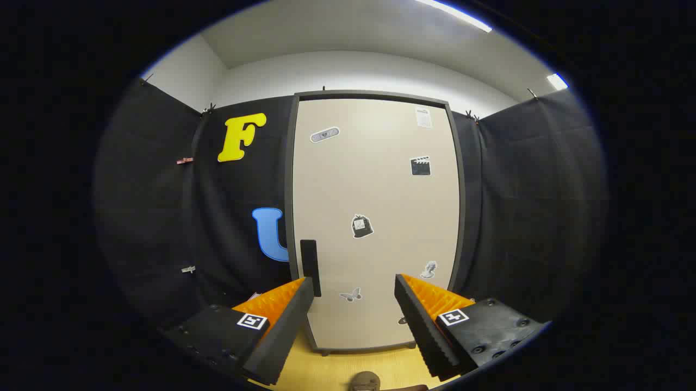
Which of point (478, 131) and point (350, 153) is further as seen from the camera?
point (478, 131)

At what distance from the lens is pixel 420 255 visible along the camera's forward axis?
12.90 inches

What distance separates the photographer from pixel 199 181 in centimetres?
70.2

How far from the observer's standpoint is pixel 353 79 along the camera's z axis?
33.83 inches

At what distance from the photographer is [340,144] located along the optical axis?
0.33m

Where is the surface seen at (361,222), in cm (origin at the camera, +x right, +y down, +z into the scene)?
(1.7, 4.3, 32.6)

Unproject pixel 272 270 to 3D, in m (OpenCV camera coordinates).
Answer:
(-0.402, 0.389, 0.771)

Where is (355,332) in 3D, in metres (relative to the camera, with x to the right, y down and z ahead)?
(0.009, 0.381, 0.337)

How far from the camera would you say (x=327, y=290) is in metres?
0.33

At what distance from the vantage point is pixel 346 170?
12.80 inches

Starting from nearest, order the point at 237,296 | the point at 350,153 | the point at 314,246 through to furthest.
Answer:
the point at 314,246
the point at 350,153
the point at 237,296

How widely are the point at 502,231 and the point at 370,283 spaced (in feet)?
3.12

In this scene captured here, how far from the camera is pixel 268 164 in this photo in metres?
0.77

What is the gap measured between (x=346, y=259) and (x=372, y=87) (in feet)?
3.63

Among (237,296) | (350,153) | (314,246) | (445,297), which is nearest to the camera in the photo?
(445,297)

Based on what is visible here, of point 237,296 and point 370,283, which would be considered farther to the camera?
point 237,296

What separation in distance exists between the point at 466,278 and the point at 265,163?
4.738 feet

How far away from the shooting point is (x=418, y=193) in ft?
1.07

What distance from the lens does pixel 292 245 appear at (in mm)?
326

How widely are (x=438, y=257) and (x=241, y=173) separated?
898 millimetres

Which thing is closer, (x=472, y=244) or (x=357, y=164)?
(x=357, y=164)

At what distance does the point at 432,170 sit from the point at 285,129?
2.470 feet

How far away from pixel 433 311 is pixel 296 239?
11.48 inches
